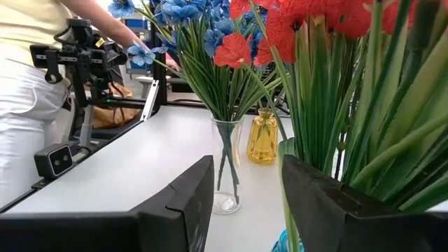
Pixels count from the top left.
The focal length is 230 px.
Scanning the photo from right to left, which object comes up first: the yellow vase or the blue blossom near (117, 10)?
Answer:
the yellow vase
Suppose both were swapped for identical balls at the same spots. Which ball would appear tinier, the blue blossom or the yellow vase?
Answer:
the yellow vase
Would the blue blossom be on the left or right hand side of a person looking over the camera's shoulder?
Answer:
left
If this photo were turned upside down, which would then appear higher in it: the blue blossom or the yellow vase?
Answer:
the yellow vase
Cropping in from just one edge, from which edge, top or bottom, would the yellow vase survive longer than the blue blossom?
Answer:
top
